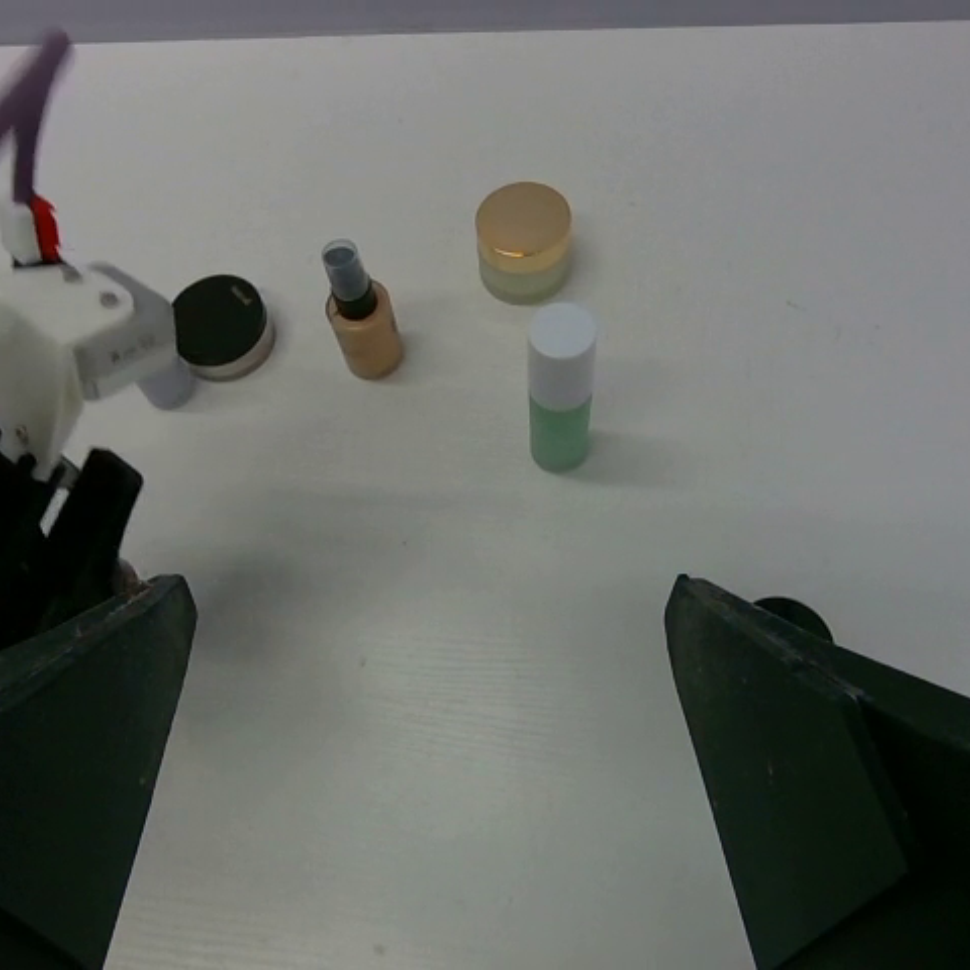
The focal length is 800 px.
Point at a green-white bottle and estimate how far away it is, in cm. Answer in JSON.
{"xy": [562, 395], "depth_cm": 36.3}
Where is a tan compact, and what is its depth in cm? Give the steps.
Pixel: (524, 233)
Edge pixels: (524, 180), (524, 304)
Apparent span = 304 - 180 = 124 px
Actual span: about 7.1 cm
Depth = focal length * actual span / apparent span = 800 * 7.1 / 124 = 45.8 cm
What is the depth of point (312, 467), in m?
0.46
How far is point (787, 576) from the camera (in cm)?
40.2
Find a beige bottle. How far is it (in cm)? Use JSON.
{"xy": [366, 328], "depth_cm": 43.6}
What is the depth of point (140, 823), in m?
0.13
